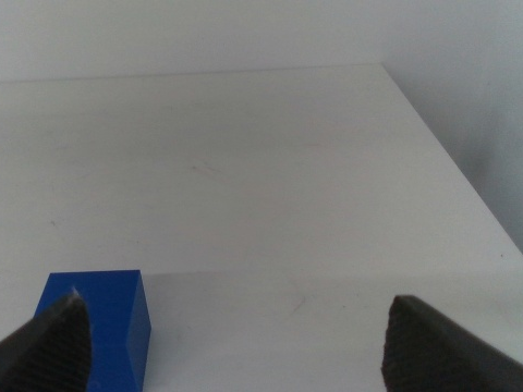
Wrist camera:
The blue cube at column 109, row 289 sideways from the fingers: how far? Left by 6.4 cm
